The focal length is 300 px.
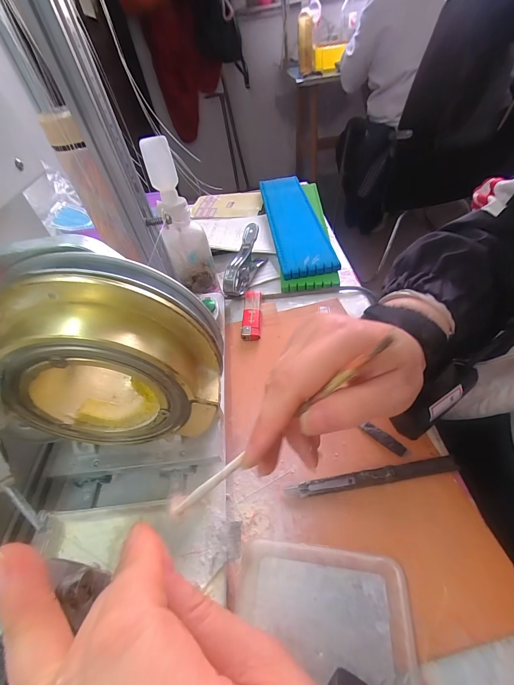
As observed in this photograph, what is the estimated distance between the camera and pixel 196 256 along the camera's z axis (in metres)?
0.416

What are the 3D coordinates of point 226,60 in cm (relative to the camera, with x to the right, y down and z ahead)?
(-11.7, -108.8, 117.3)

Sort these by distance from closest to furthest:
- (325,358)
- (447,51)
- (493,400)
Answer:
(325,358)
(493,400)
(447,51)

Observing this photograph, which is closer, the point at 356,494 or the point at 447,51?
the point at 356,494

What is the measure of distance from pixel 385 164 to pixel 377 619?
1.212m

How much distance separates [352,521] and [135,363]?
0.203 metres

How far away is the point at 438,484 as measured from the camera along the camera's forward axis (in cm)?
23.8

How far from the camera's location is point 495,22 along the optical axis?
0.704 meters

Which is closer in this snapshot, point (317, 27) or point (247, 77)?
point (317, 27)

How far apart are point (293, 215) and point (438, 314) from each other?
36.1cm

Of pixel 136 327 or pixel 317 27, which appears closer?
pixel 136 327

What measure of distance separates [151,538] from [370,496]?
0.619ft

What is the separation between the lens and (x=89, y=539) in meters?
0.224

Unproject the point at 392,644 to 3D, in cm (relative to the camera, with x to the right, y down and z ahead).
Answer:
(8.2, 18.2, 18.3)

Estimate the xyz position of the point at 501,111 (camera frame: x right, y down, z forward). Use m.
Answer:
(0.747, -0.708, 0.931)

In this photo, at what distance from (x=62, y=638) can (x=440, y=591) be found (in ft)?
0.715

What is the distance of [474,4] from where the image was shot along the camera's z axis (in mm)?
649

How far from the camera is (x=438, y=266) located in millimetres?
246

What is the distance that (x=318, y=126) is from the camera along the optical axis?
53.75 inches

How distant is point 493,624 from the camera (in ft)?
0.603

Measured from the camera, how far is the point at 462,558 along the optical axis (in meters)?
0.207

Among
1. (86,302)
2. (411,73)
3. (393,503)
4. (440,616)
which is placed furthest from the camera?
(411,73)

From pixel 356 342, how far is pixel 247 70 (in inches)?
61.76
